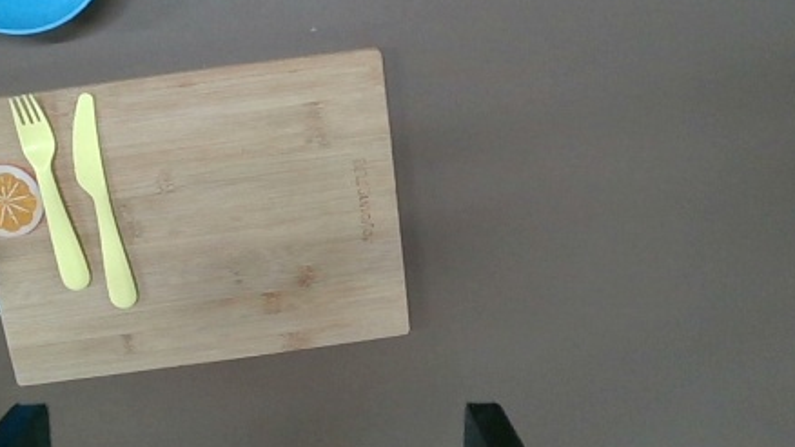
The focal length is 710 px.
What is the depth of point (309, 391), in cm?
60.5
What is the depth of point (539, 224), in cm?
58.5
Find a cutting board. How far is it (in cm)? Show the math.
Position in the image: (245, 220)
Opposite edges: (166, 74), (204, 363)
Size in the image = sqrt((204 - 166)^2 + (363 - 74)^2) = 291 px
True size: about 23.9 cm
Depth = focal length * true size / size in the image = 710 * 23.9 / 291 = 58.3 cm
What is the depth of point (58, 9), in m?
0.508
